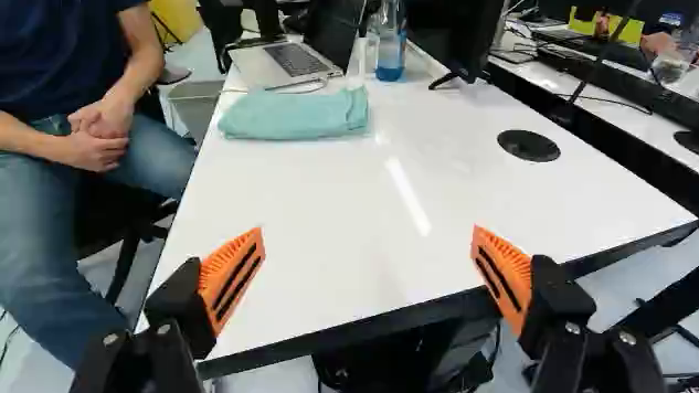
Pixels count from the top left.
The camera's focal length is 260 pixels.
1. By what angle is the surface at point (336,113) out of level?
7 degrees
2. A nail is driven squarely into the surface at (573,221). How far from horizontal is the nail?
90 degrees
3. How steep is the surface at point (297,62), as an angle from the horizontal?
1 degree
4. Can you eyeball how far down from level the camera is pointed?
44 degrees
